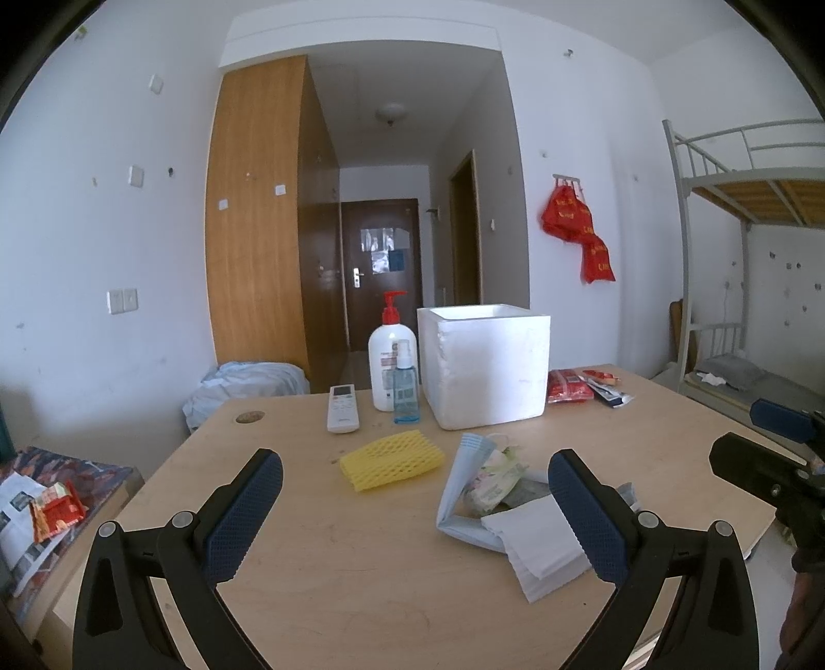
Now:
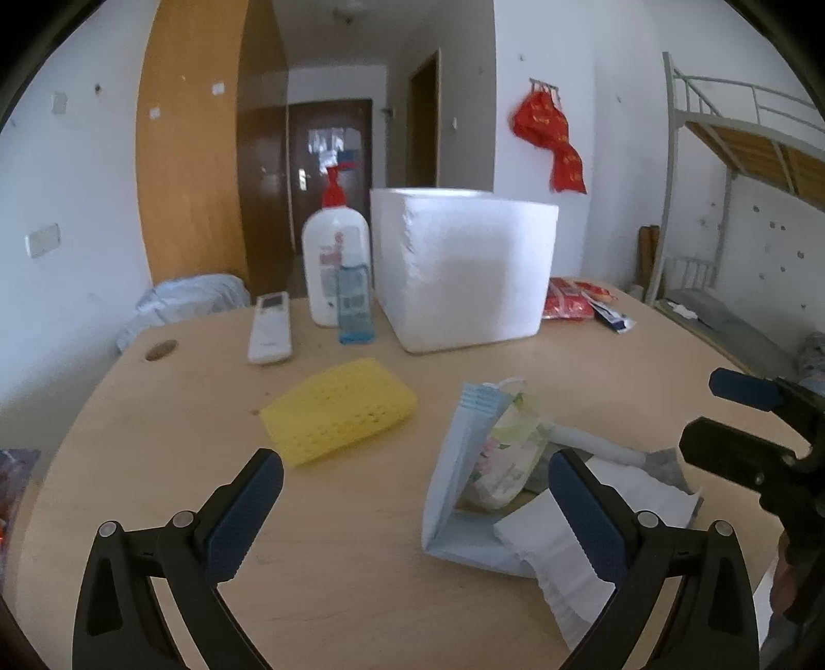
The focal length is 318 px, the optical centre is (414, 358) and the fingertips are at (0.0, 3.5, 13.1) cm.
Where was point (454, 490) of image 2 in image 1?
[457, 497]
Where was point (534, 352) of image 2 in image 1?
[539, 428]
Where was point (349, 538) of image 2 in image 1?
[392, 529]
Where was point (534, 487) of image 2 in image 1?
[509, 502]
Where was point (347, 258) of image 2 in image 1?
[401, 362]
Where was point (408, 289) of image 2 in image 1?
[442, 384]
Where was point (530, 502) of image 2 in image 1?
[508, 510]
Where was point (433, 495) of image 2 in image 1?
[444, 499]
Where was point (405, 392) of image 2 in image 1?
[436, 451]
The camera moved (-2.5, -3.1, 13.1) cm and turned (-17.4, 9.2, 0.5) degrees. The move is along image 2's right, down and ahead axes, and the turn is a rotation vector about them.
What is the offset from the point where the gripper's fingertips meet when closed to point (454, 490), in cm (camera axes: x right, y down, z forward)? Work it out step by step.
Same point in image 1: (457, 497)
Lens distortion: small
With the camera's turn undone = (457, 497) rotated by (17.4, -9.2, -0.5) degrees = (405, 392)
Disparity in y = 392 - 490 = -98 px
Pixels from centre = 392 - 358 = 34 px
Depth = (focal length * move down - pixels from centre * move ahead) / disparity = (318 * (-3.1) - 34 * 13.1) / (-98) = (-985.8 - 445.4) / (-98) = -1431.2 / (-98) = 14.6 cm
Right of the camera ≈ 2.0 cm
Down from the camera ≈ 6.5 cm
From the fingertips = (right, down, depth) - fingertips = (2.0, 6.5, 14.6) - (0.0, 3.5, 13.1) = (2.0, 3.0, 1.5) cm
Between the fingers? no
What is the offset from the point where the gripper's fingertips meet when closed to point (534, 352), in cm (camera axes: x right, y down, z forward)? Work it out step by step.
Same point in image 1: (539, 428)
Lens distortion: too large to triangulate
Depth by eye ≈ 33.9 cm
Right of the camera ≈ 13.5 cm
Down from the camera ≈ -0.7 cm
From the fingertips = (right, down, depth) - fingertips = (13.5, -0.7, 33.9) - (0.0, 3.5, 13.1) = (13.5, -4.2, 20.8) cm
Between the fingers? no
